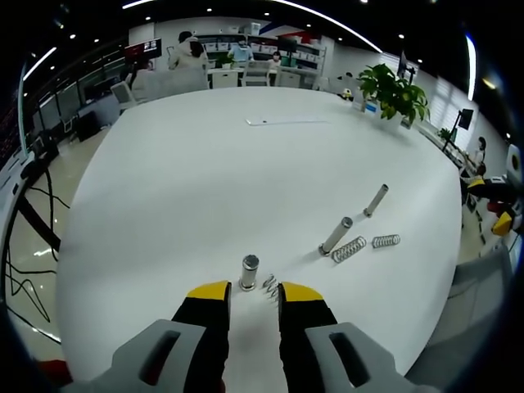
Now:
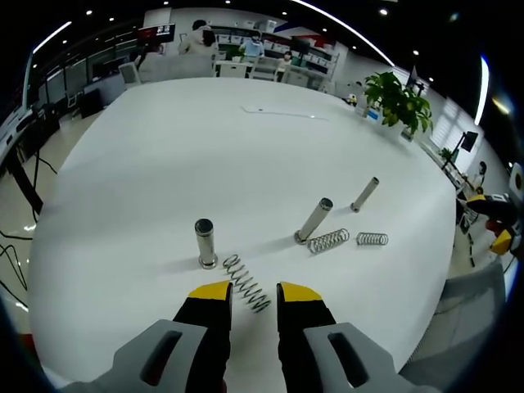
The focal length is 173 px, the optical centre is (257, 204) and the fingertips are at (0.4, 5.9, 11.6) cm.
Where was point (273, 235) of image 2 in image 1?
[298, 250]
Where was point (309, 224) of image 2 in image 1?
[332, 239]
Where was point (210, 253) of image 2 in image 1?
[252, 279]
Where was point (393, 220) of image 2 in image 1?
[403, 219]
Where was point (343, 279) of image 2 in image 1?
[364, 282]
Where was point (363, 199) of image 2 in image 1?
[375, 204]
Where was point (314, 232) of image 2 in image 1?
[337, 244]
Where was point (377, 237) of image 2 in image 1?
[389, 238]
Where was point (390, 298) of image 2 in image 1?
[404, 292]
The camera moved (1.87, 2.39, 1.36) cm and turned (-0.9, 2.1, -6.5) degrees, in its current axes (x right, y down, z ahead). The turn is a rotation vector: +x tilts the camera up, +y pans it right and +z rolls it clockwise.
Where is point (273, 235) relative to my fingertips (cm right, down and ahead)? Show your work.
Match in image 1: (298, 250)
Lens distortion: too large to triangulate
Depth by eye ≈ 17.7 cm
Right of the camera = (x - centre x) × depth / focal length = (273 - 257) × 17.7 / 173 = 1.6 cm
Down from the camera = (y - centre y) × depth / focal length = (235 - 204) × 17.7 / 173 = 3.2 cm
Offset = (right, down, depth) - fingertips = (1.6, 3.2, 17.7) - (0.4, 5.9, 11.6) = (1.2, -2.7, 6.1) cm
Is that point where the fingertips would close? no
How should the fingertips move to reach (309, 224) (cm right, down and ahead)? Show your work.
Match in image 1: (332, 239)
Lens distortion: too large to triangulate
Depth by eye ≈ 15.6 cm
Right of the camera = (x - centre x) × depth / focal length = (309 - 257) × 15.6 / 173 = 4.7 cm
Down from the camera = (y - centre y) × depth / focal length = (224 - 204) × 15.6 / 173 = 1.8 cm
Offset = (right, down, depth) - fingertips = (4.7, 1.8, 15.6) - (0.4, 5.9, 11.6) = (4.3, -4.1, 4.0) cm
Is that point where the fingertips would close? no
